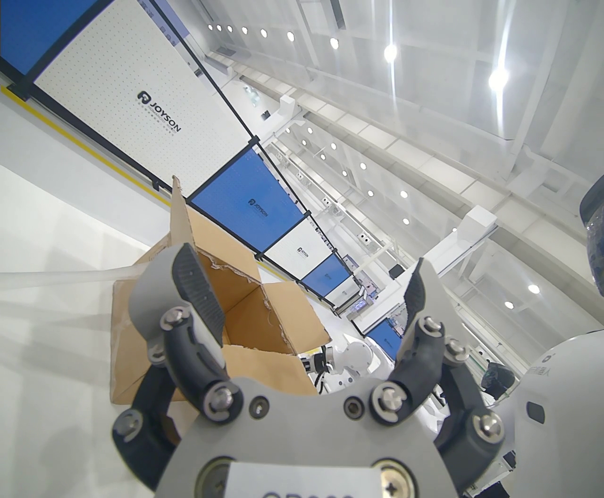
[request] Measure the straight-line distance from the spot at [463, 76] to the spot at [100, 118]. In metres, please.
[reply] 5.34
[request] Depth to the spot at [384, 72], please. In metres, please.
[reply] 4.84
[request] How far into the scene is the spot at [131, 223], counting from the camera in metres?
[reply] 1.67
[request] Guess how far the spot at [100, 118] is from the lens. In metres, please.
[reply] 1.72
[request] Please report the distance between the lens and the spot at [463, 76]. In metres, please.
[reply] 3.76
[request] what is the distance from camera to the spot at [254, 58] minus the distance to the spot at [73, 324]
In metres, please.
[reply] 7.13
[request] Estimate, in the real 3D scene, the distance from the spot at [131, 223] to the spot at [384, 72]. In metres, please.
[reply] 5.80
[request] I want to know how far the spot at [384, 118] is from the camera. In metres, please.
[reply] 5.71
